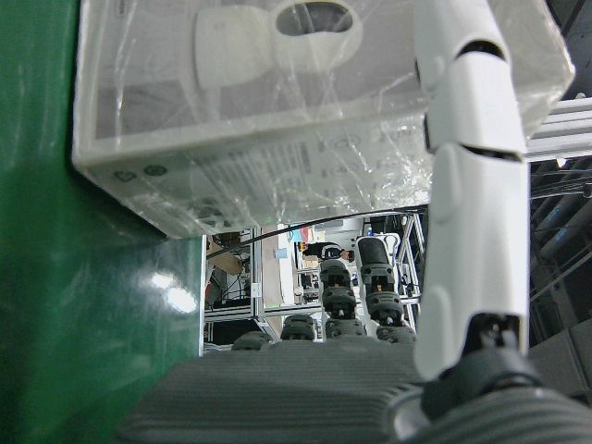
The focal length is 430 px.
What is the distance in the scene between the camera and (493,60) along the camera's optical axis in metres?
0.079

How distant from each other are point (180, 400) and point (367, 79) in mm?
105

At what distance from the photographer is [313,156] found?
0.497ft

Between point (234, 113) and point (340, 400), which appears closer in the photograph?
point (340, 400)

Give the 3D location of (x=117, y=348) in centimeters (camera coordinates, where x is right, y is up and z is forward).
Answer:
(-6.9, -4.7, 16.4)

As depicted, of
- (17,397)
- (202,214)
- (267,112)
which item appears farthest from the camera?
(202,214)

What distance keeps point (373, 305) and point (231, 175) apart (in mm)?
100

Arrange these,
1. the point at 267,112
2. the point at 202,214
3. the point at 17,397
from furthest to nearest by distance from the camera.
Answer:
1. the point at 202,214
2. the point at 267,112
3. the point at 17,397

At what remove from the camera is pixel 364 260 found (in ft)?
0.735

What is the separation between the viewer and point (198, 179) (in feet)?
0.525

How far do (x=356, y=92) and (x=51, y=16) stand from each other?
0.333 feet

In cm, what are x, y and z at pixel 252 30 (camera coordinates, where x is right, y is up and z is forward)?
(-1.5, 6.6, 14.5)

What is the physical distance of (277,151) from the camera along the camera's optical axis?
14.4 centimetres

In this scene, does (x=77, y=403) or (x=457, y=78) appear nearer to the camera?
(x=457, y=78)

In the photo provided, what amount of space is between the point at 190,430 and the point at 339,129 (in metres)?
0.094

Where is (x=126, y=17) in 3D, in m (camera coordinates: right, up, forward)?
(-0.062, 0.075, 0.154)

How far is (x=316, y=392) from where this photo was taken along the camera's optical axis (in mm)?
88

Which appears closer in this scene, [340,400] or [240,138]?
[340,400]

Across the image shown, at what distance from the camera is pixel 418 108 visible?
13.0 centimetres

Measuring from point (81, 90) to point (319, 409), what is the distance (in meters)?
0.127

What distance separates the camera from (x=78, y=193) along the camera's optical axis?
145 millimetres

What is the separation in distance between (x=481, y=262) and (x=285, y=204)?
14.0 cm

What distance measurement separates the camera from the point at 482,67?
0.078 meters
